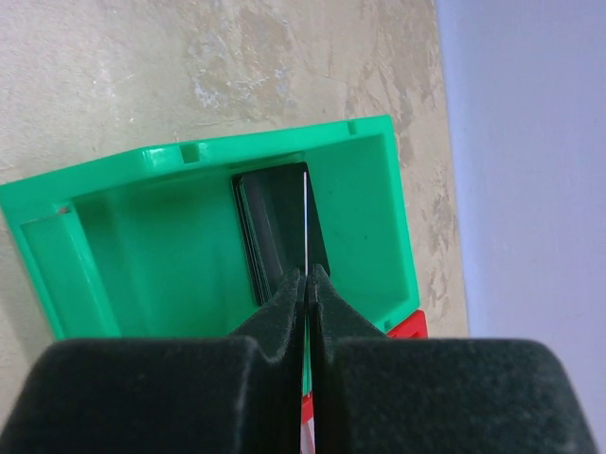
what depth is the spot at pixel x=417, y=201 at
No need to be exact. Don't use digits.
Thirty-seven centimetres
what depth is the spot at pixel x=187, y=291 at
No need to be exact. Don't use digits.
Twenty-one centimetres
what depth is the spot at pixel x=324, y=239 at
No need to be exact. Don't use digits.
Twenty-six centimetres
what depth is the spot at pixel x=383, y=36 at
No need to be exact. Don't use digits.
Thirty-three centimetres
